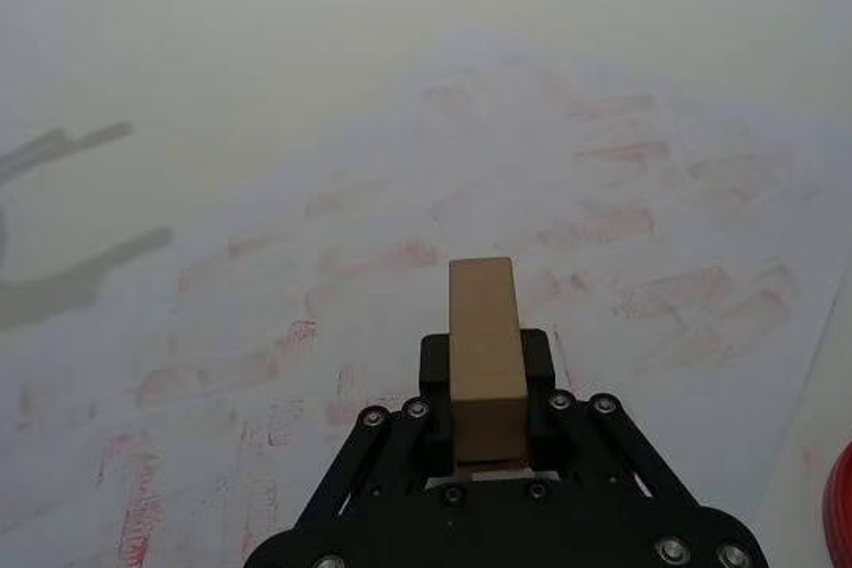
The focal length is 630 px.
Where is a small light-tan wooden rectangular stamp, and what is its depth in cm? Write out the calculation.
Location: (486, 319)
Endpoints: (478, 259), (495, 468)
Apparent size = √((495 − 478)² + (468 − 259)²) = 210 px
Real size ≈ 5.4 cm
Depth = focal length × real size / apparent size = 630 × 5.4 / 210 = 16.2 cm
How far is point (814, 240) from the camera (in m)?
0.214
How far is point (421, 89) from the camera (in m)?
0.295
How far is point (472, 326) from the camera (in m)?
0.161
